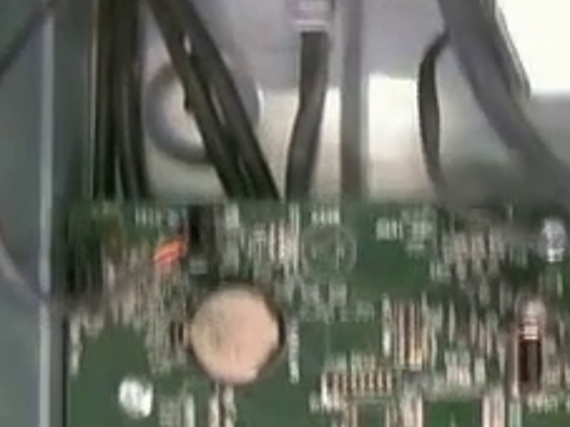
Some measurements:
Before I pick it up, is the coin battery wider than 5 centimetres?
Nope
